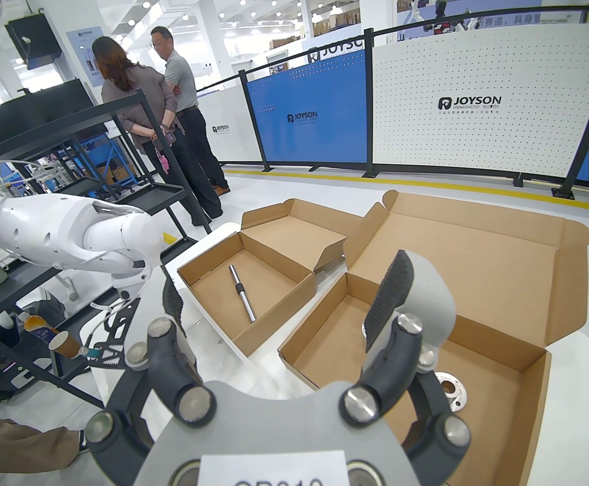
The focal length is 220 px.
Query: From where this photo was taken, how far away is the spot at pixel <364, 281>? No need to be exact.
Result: 42 centimeters.
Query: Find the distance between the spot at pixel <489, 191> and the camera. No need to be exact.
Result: It's about 154 centimeters away.
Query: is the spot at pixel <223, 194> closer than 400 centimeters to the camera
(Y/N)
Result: Y.
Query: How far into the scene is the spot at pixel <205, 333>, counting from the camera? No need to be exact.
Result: Roughly 48 centimeters from the viewpoint.
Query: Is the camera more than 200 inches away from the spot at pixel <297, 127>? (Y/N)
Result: N.
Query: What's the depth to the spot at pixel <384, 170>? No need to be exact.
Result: The spot at pixel <384, 170> sits about 201 centimeters away.
